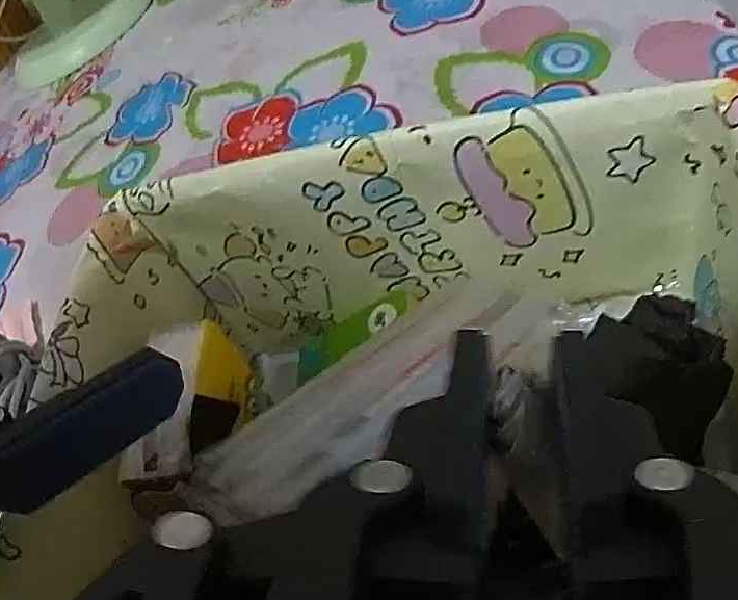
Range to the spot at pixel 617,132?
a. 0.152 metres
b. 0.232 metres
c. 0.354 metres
a
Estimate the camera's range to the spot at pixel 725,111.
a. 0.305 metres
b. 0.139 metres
b
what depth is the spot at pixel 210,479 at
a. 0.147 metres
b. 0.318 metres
a
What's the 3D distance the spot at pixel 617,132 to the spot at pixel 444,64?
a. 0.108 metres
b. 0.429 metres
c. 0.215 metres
c
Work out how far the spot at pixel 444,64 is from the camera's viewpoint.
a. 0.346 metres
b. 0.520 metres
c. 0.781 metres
a
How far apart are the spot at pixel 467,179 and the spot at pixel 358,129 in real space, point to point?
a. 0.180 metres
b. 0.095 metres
a
